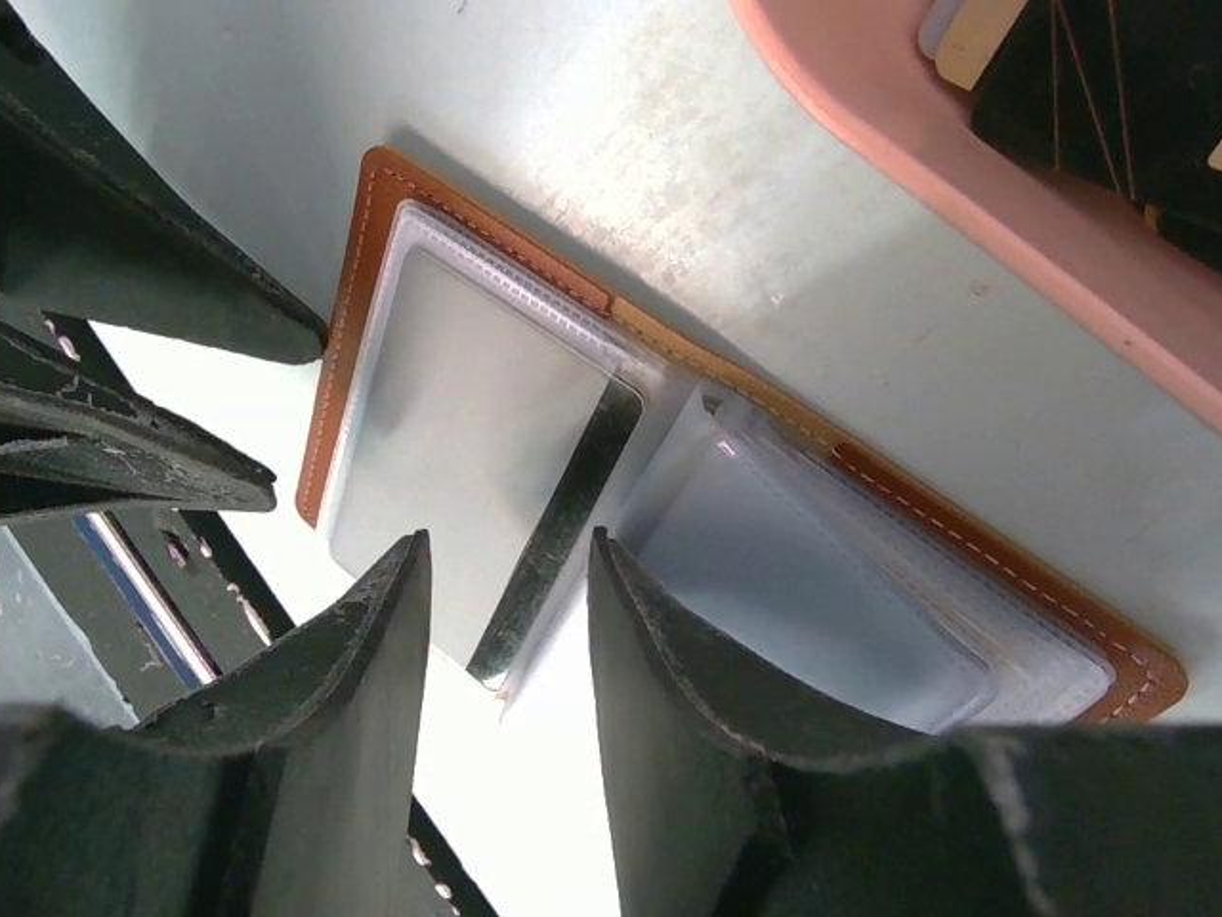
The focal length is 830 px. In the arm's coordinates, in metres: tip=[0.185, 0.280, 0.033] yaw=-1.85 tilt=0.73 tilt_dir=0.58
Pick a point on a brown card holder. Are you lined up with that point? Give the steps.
Brown card holder: pixel (1148, 686)
Where the gripper would land if lowered vertically: (545, 523)
Offset right in the picture ~ 0.096 m
Offset up in the picture ~ -0.001 m
Picture right, in the arm's axes = (cos(yaw), sin(yaw)) = (cos(-1.85), sin(-1.85)) = (-0.276, -0.961)
Picture up, in the arm's axes = (-sin(yaw), cos(yaw)) = (0.961, -0.276)
Move = offset right * picture right + offset up * picture up = 0.096 * (-0.276, -0.961) + (-0.001) * (0.961, -0.276) = (-0.027, -0.092) m
Target = tip + move = (0.185, 0.280) + (-0.027, -0.092) = (0.158, 0.188) m
Length of the move = sqrt((-0.027)**2 + (-0.092)**2) = 0.096 m
Lined up (within 0.02 m)? 0.096 >= 0.02, so no
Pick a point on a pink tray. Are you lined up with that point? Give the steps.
Pink tray: pixel (1203, 339)
Where the gripper would land if lowered vertically: (545, 523)
Offset right in the picture ~ 0.085 m
Offset up in the picture ~ 0.057 m
Picture right, in the arm's axes = (cos(yaw), sin(yaw)) = (cos(-1.85), sin(-1.85)) = (-0.276, -0.961)
Picture up, in the arm's axes = (-sin(yaw), cos(yaw)) = (0.961, -0.276)
Move = offset right * picture right + offset up * picture up = 0.085 * (-0.276, -0.961) + 0.057 * (0.961, -0.276) = (0.031, -0.097) m
Target = tip + move = (0.185, 0.280) + (0.031, -0.097) = (0.216, 0.183) m
Length of the move = sqrt(0.031**2 + (-0.097)**2) = 0.102 m
Lined up (within 0.02 m)? 0.102 >= 0.02, so no
